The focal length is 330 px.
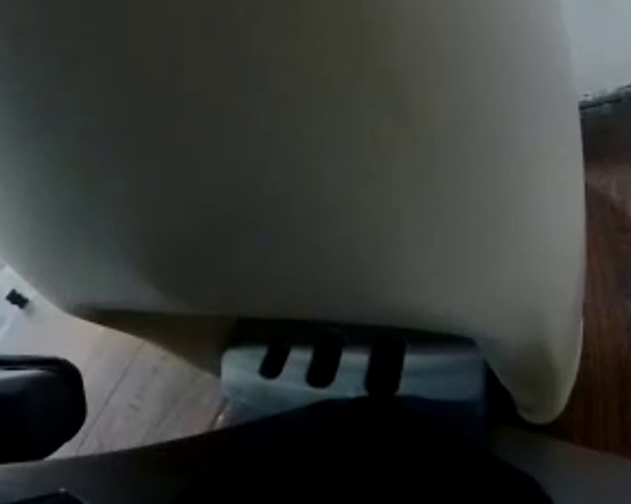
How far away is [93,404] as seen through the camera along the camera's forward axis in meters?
0.350

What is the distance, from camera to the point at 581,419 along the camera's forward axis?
0.338ft

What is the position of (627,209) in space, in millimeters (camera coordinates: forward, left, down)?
(149, -191, -24)

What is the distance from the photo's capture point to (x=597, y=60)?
219 mm

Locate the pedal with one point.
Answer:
[325,369]

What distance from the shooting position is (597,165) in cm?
18.8

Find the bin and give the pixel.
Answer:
(202, 1)

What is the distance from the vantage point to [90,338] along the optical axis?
51.3cm

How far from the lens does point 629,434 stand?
86 mm

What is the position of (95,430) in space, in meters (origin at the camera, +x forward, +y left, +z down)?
(0.305, 0.234, 0.185)

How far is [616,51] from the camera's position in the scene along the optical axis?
204 millimetres

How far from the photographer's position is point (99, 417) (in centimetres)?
31.9
